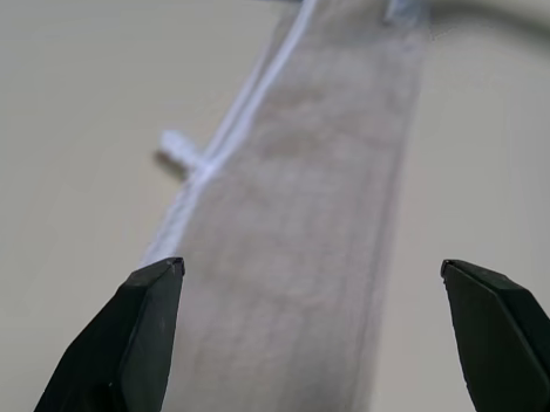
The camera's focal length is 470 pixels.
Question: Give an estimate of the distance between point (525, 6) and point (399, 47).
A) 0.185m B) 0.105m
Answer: A

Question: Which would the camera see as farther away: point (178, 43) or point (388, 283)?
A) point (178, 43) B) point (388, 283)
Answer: A

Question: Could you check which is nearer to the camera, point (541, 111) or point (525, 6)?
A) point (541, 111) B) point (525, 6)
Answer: A

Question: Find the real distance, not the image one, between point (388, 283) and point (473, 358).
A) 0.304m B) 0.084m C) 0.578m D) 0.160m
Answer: D

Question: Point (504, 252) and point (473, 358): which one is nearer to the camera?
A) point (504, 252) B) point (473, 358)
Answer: B

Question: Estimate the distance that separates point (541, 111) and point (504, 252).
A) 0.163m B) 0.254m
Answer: A

